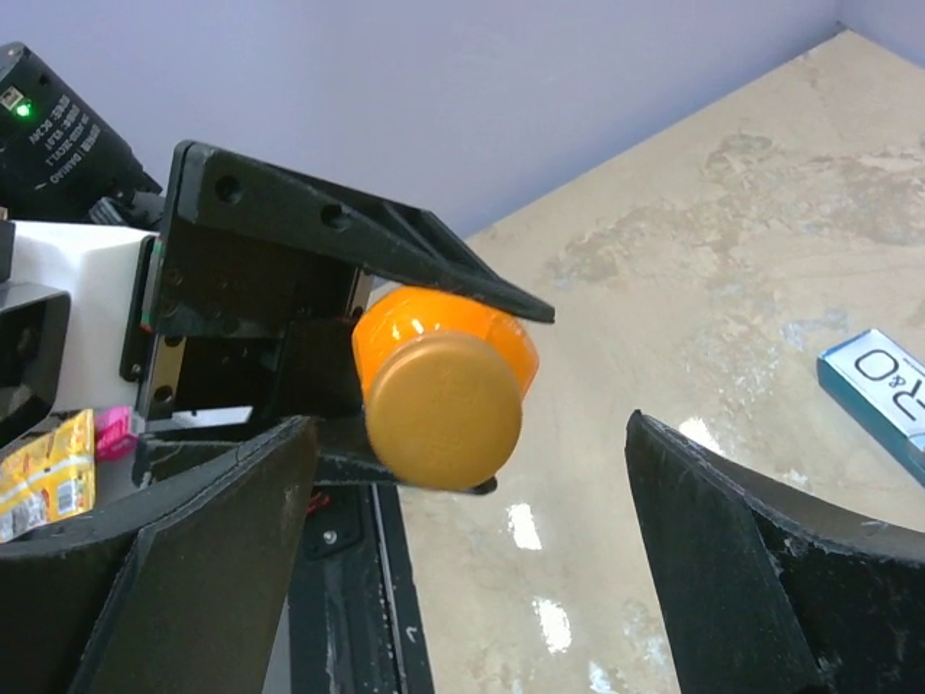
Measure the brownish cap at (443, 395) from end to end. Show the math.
Actual size ≈ 3.9 cm
Endpoints: (443, 331), (443, 487)
Size in the image = 487 - 331 = 156 px
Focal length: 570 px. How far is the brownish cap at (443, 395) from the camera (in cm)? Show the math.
Distance = focal length * actual size / size in the image = 570 * 3.9 / 156 = 14.2 cm
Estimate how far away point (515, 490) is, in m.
0.552
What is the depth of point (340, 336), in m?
0.236
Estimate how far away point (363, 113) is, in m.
0.658
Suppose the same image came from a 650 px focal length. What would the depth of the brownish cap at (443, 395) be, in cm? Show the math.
Distance = focal length * actual size / size in the image = 650 * 3.9 / 156 = 16.2 cm
